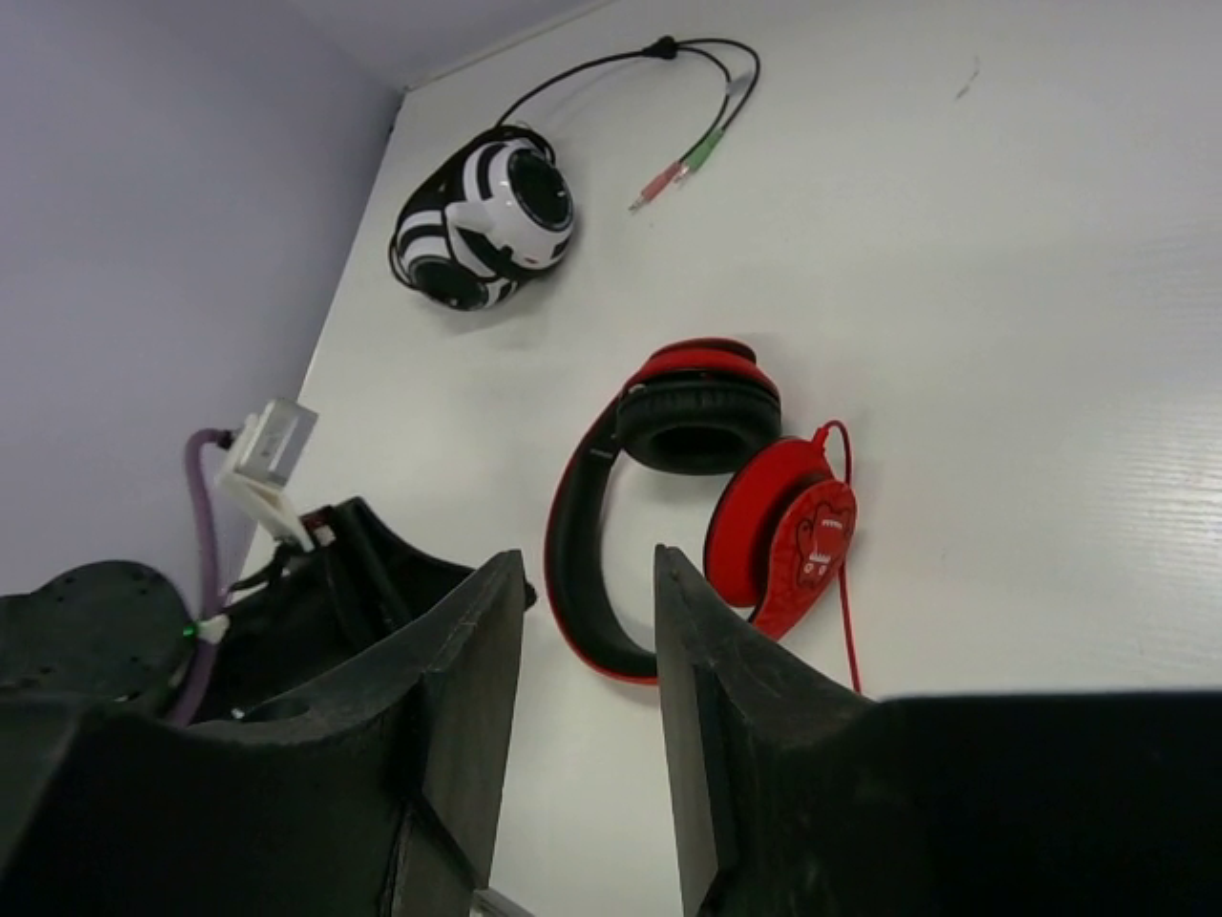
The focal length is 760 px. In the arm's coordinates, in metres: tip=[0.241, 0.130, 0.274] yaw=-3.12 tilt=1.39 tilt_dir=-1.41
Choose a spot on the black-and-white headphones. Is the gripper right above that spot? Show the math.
Black-and-white headphones: pixel (485, 228)
Going straight down, the gripper lands at: (958, 711)
Gap right in the picture ≈ -0.224 m
Gap up in the picture ≈ 0.338 m
Picture right, in the arm's axes = (cos(yaw), sin(yaw)) = (cos(-3.12), sin(-3.12)) = (-1.000, -0.022)
Picture up, in the arm's axes = (-sin(yaw), cos(yaw)) = (0.022, -1.000)
Move = gap right × picture right + gap up × picture up = -0.224 × (-1.000, -0.022) + 0.338 × (0.022, -1.000) = (0.231, -0.333) m
Target = tip + move = (0.241, 0.130) + (0.231, -0.333) = (0.472, -0.203) m
Length of the move = √(0.231² + (-0.333)²) = 0.405 m
Lined up (within 0.02 m)? 0.405 ≥ 0.02, so no
